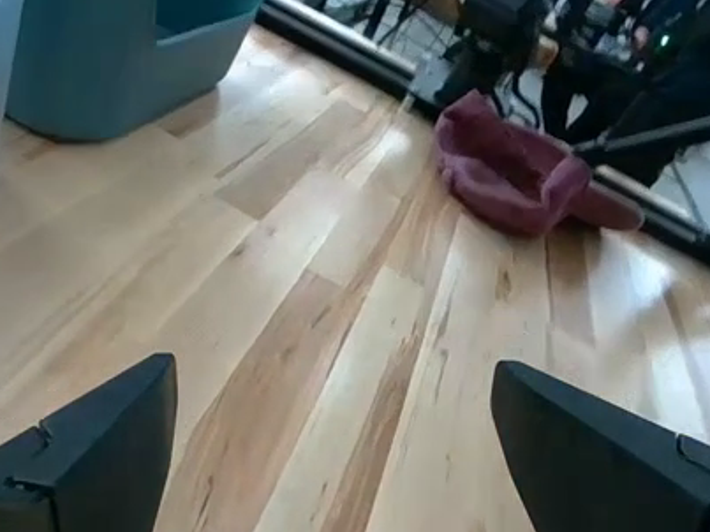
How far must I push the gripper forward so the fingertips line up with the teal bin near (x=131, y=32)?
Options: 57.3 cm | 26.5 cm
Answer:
26.5 cm
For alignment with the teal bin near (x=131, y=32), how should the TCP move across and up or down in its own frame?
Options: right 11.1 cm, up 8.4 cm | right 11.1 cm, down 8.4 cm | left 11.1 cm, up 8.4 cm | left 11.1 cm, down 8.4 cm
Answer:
left 11.1 cm, up 8.4 cm
